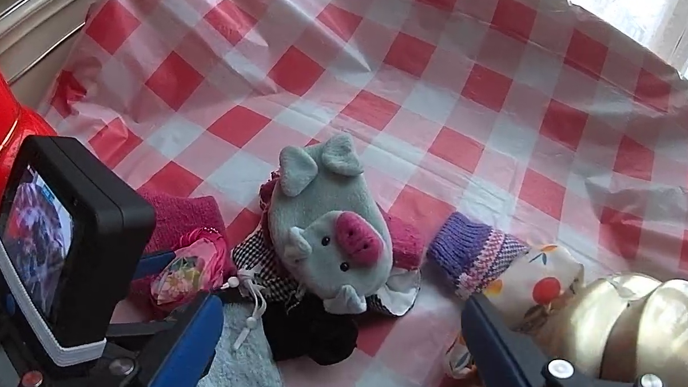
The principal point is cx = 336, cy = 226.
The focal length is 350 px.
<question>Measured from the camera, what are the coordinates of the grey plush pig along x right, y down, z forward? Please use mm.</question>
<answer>[-8, 20, 222]</answer>
